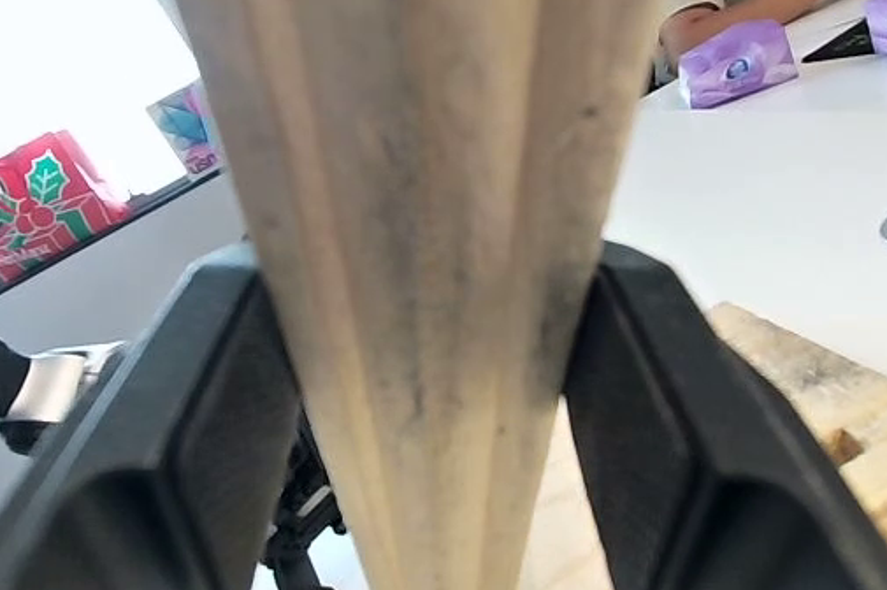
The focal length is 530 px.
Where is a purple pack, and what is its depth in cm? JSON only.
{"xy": [749, 60], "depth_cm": 63.2}
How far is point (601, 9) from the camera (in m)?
0.054
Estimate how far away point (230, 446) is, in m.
0.062
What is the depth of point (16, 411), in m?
0.339
